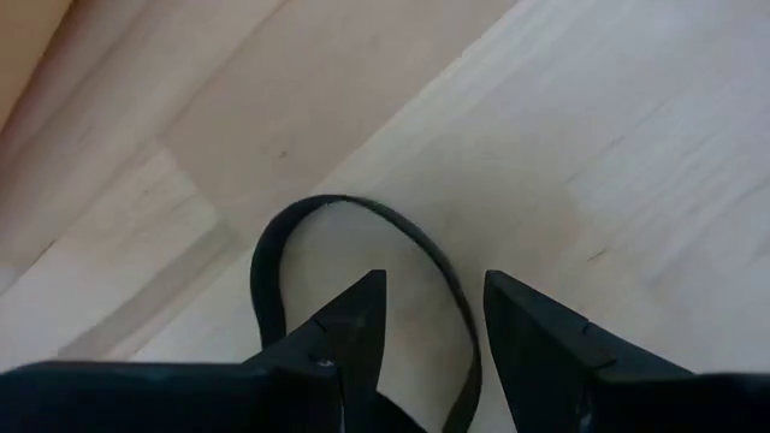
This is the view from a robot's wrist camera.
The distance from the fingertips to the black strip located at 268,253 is 1.9 inches.
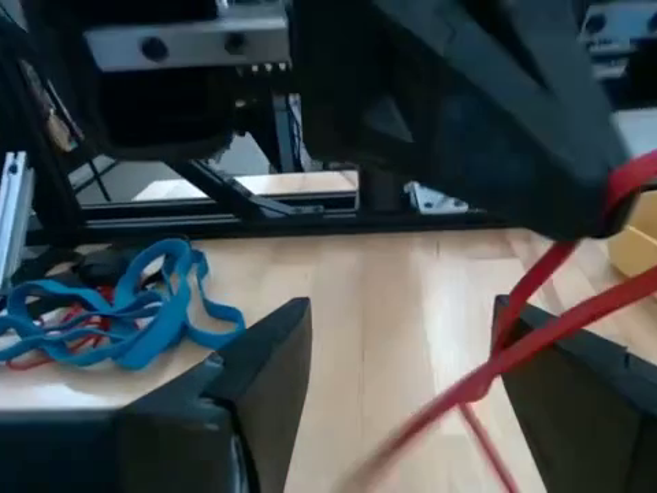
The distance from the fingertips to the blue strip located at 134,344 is 10.4 inches.
